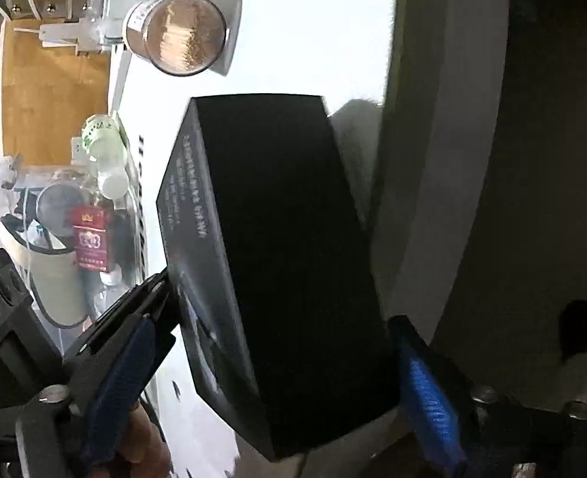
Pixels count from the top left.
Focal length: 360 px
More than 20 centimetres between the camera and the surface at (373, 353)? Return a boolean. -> false
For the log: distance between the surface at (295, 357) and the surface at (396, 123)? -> ~7.4 centimetres
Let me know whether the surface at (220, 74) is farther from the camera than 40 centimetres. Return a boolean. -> false
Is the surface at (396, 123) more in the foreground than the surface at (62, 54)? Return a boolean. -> true
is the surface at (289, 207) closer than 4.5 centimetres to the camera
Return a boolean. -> false
